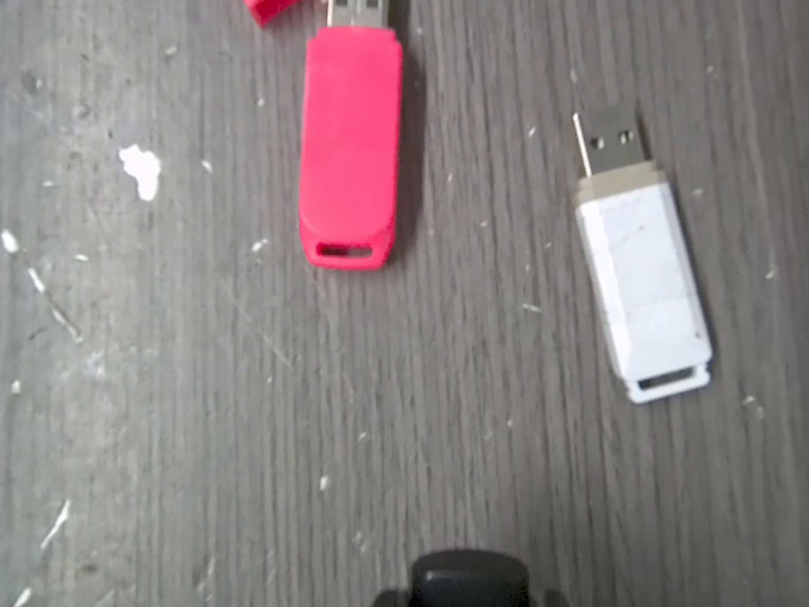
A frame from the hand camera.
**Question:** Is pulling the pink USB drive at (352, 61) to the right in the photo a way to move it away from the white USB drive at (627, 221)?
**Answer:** no

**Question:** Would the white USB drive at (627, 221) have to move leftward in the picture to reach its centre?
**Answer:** yes

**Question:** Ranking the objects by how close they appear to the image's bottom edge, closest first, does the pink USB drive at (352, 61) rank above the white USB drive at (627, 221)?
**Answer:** no

